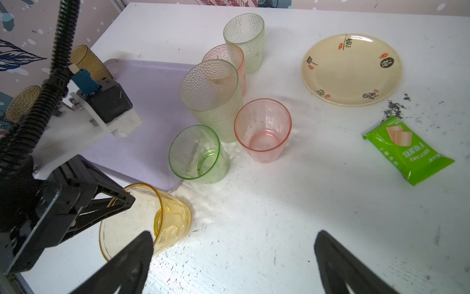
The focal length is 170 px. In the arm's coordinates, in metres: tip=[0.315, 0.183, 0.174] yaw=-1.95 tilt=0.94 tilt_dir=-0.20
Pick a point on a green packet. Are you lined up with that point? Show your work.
Green packet: pixel (404, 148)
Where the gripper would land if lowered vertically: (259, 232)
Gap right in the picture: about 0.200 m
Gap up in the picture: about 0.093 m
Picture right, in the arm's axes = (cos(yaw), sin(yaw)) = (cos(-1.95), sin(-1.95)) = (-0.370, -0.929)
Picture up, in the arm's axes = (-sin(yaw), cos(yaw)) = (0.929, -0.370)
Move = gap right * picture right + gap up * picture up = 0.200 * (-0.370, -0.929) + 0.093 * (0.929, -0.370) = (0.012, -0.220) m
Target = tip + move = (0.315, 0.183) + (0.012, -0.220) = (0.327, -0.037) m
Length of the move = sqrt(0.012^2 + (-0.220)^2) = 0.220 m
Lined up (within 0.02 m)? 0.220 >= 0.02, so no
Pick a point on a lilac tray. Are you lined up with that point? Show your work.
Lilac tray: pixel (133, 157)
Where the gripper would land if lowered vertically: (259, 232)
Gap right in the picture: about -0.245 m
Gap up in the picture: about 0.128 m
Picture right, in the arm's axes = (cos(yaw), sin(yaw)) = (cos(-1.95), sin(-1.95)) = (-0.370, -0.929)
Picture up, in the arm's axes = (-sin(yaw), cos(yaw)) = (0.929, -0.370)
Move = gap right * picture right + gap up * picture up = -0.245 * (-0.370, -0.929) + 0.128 * (0.929, -0.370) = (0.210, 0.180) m
Target = tip + move = (0.315, 0.183) + (0.210, 0.180) = (0.525, 0.363) m
Length of the move = sqrt(0.210^2 + 0.180^2) = 0.277 m
Lined up (within 0.02 m)? 0.277 >= 0.02, so no
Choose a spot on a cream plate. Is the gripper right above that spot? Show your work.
Cream plate: pixel (351, 64)
Where the gripper would land if lowered vertically: (259, 232)
Gap right in the picture: about 0.187 m
Gap up in the picture: about 0.255 m
Picture right, in the arm's axes = (cos(yaw), sin(yaw)) = (cos(-1.95), sin(-1.95)) = (-0.370, -0.929)
Picture up, in the arm's axes = (-sin(yaw), cos(yaw)) = (0.929, -0.370)
Move = gap right * picture right + gap up * picture up = 0.187 * (-0.370, -0.929) + 0.255 * (0.929, -0.370) = (0.168, -0.268) m
Target = tip + move = (0.315, 0.183) + (0.168, -0.268) = (0.483, -0.085) m
Length of the move = sqrt(0.168^2 + (-0.268)^2) = 0.316 m
Lined up (within 0.02 m)? 0.316 >= 0.02, so no
